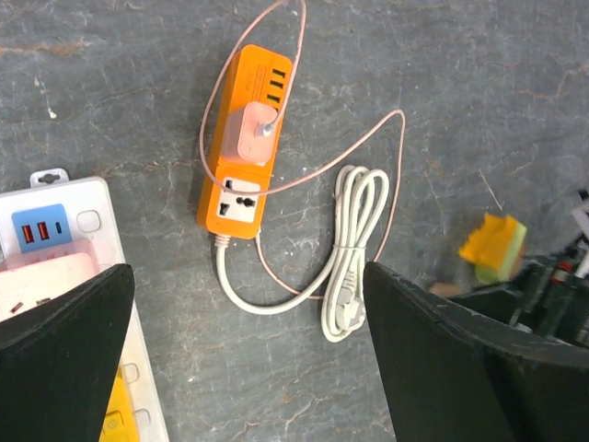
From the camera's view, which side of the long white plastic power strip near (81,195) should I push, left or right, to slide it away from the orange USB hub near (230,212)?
right
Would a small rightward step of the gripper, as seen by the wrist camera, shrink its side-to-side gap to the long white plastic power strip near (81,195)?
no
